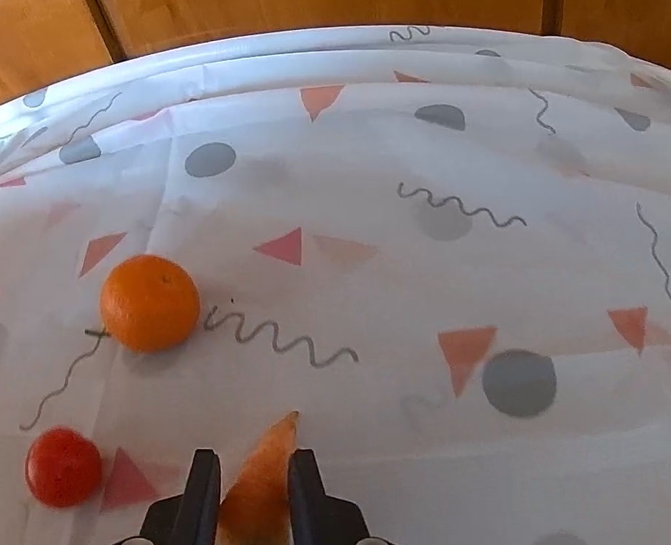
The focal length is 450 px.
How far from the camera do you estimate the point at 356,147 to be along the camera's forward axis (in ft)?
0.812

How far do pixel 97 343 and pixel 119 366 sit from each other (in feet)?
0.064

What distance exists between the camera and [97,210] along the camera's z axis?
0.239m

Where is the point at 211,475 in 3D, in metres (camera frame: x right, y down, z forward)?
(-0.027, 0.045, 0.091)

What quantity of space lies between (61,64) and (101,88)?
0.216ft

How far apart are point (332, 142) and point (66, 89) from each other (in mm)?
270

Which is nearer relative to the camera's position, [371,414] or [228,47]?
[371,414]

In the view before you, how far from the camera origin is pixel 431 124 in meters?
0.246

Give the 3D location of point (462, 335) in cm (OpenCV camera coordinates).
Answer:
(5.0, 2.3, 17.0)

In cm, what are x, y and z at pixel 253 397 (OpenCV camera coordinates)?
(-2.9, 4.5, 15.7)

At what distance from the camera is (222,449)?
14.3 centimetres

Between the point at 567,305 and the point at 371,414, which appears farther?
the point at 567,305

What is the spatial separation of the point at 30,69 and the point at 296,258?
36.3cm

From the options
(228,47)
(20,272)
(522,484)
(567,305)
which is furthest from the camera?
(228,47)

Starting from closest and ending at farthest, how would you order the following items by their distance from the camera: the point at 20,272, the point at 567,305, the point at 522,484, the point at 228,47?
1. the point at 522,484
2. the point at 567,305
3. the point at 20,272
4. the point at 228,47

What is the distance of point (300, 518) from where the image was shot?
0.265 ft

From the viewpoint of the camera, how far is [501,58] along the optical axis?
0.305 meters

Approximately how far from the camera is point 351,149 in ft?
0.810

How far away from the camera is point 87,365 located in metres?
0.169

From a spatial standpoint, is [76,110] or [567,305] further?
[76,110]

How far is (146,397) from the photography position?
15.9cm

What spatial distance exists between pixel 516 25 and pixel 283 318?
33.0cm

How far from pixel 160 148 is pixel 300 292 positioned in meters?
0.146
